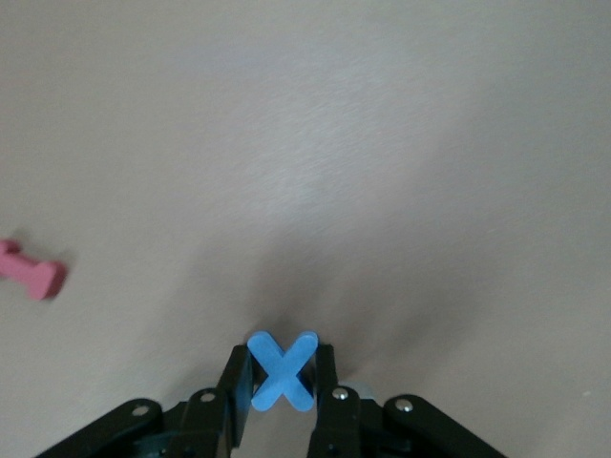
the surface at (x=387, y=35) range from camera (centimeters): 15.4
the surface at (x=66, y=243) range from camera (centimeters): 15.8
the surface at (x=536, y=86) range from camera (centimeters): 15.2
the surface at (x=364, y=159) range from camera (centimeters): 15.4
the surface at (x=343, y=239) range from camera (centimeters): 15.4
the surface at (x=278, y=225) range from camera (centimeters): 15.5
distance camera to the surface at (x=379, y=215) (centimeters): 15.3
